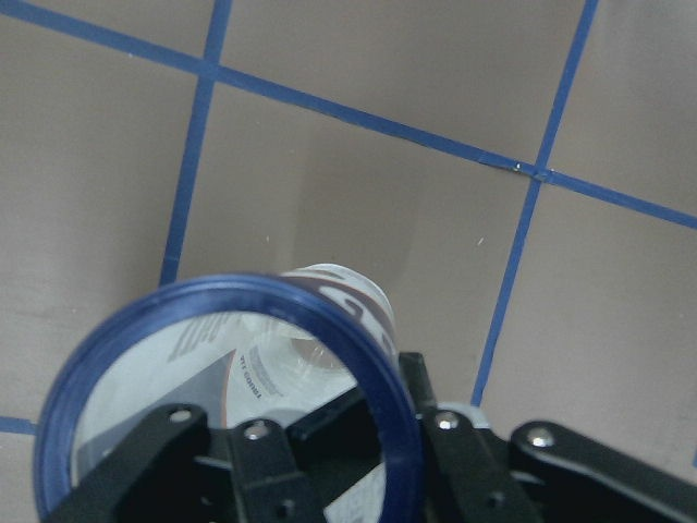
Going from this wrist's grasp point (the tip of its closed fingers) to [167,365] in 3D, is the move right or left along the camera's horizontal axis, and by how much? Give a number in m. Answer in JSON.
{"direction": "left", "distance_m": 0.066}

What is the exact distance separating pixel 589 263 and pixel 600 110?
0.118 m

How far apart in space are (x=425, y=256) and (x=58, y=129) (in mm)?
245

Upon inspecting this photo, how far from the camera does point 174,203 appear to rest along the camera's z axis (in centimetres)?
31.7

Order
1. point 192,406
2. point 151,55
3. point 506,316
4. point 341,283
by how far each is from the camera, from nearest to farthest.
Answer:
point 192,406 < point 341,283 < point 151,55 < point 506,316

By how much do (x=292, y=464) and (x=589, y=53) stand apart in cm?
38.6

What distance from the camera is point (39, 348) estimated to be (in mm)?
311

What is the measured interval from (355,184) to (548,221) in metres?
0.156

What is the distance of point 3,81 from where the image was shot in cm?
28.2

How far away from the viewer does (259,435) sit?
0.108 metres

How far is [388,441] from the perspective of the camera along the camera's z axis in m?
0.111

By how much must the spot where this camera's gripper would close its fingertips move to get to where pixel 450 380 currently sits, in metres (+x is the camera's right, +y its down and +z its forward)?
(0.060, 0.054, 0.231)

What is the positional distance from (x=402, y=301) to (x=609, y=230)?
18.1 cm

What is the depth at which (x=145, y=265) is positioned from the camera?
0.319 metres

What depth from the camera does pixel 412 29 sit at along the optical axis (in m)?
0.339

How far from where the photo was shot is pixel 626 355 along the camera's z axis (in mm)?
431

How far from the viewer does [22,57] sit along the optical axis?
0.928ft

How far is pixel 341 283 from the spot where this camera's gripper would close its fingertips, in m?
0.064

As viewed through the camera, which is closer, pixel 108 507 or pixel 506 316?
pixel 108 507

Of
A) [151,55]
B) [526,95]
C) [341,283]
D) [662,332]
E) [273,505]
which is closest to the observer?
[273,505]

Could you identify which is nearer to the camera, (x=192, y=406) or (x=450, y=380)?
(x=192, y=406)

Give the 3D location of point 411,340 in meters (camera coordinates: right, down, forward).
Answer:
(0.040, 0.060, 0.376)

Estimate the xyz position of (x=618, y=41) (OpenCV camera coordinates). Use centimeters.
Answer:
(19.6, -16.4, 38.2)

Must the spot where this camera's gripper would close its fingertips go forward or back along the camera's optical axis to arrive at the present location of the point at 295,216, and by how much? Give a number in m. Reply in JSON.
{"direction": "forward", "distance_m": 0.179}

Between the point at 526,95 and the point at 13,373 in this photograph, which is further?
the point at 526,95

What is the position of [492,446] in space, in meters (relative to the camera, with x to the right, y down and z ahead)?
(0.028, 0.039, 0.105)

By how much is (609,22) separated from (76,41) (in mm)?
362
